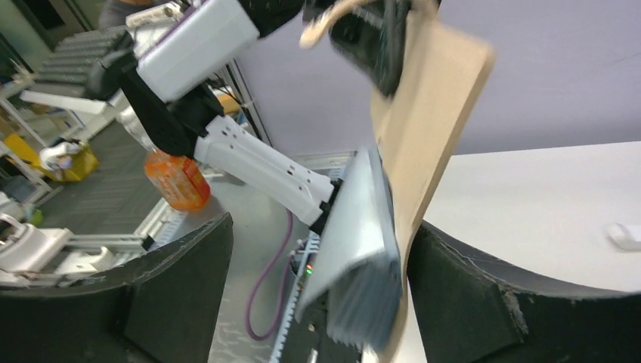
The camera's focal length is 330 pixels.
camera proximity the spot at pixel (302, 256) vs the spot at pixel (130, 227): spot at pixel (302, 256)
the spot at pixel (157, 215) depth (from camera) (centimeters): 81
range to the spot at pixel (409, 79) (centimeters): 13
